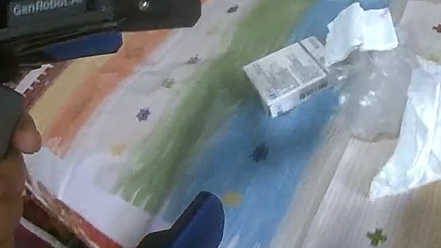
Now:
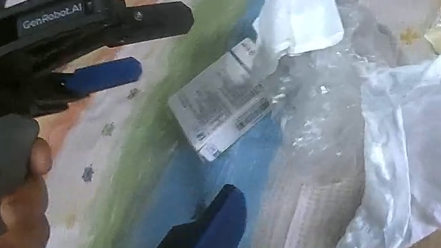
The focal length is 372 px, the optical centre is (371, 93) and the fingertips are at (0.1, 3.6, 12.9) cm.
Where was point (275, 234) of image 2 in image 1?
[324, 169]
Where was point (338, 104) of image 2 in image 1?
[388, 87]
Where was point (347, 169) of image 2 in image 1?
[387, 130]
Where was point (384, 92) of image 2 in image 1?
[430, 74]
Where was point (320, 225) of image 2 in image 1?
[360, 166]
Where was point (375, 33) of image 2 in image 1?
[417, 47]
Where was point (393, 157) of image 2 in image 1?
[424, 123]
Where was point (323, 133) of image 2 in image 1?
[373, 105]
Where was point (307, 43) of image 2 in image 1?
[372, 44]
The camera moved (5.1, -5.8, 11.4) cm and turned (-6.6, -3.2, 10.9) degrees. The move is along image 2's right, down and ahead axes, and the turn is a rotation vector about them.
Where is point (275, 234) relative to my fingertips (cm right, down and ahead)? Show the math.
Match in image 1: (324, 169)
Lens distortion: too large to triangulate
Estimated depth ≈ 23.2 cm
Right of the camera ≈ -6.5 cm
Down from the camera ≈ 9.5 cm
From the fingertips = (right, down, depth) − fingertips = (-6.5, 9.5, 23.2) − (0.1, 3.6, 12.9) = (-6.6, 5.9, 10.3) cm
If I closed now, would that point be between the fingertips? no
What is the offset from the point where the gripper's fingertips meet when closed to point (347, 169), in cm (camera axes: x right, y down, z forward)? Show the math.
Match in image 1: (387, 130)
Lens distortion: small
With the camera's turn undone = (387, 130) rotated by (6.6, 3.2, -10.9) degrees = (410, 82)
Shift in y = 82 − 169 = -87 px
Pixels from centre = 82 − 93 = -11 px
Depth = (focal length × move down − pixels from centre × move ahead) / shift = (372 × (-5.8) − (-11) × 11.4) / (-87) = (-2157.6 − (-125.4)) / (-87) = -2032.2 / (-87) = 23.4 cm
Right of the camera = (x − centre x) × depth / focal length = (347 − 371) × 23.4 / 372 = -1.5 cm
Down from the camera = (y − centre y) × depth / focal length = (169 − 93) × 23.4 / 372 = 4.8 cm
From the fingertips = (right, down, depth) − fingertips = (-1.5, 4.8, 23.4) − (0.1, 3.6, 12.9) = (-1.6, 1.2, 10.5) cm
If I closed now, would that point be between the fingertips? no
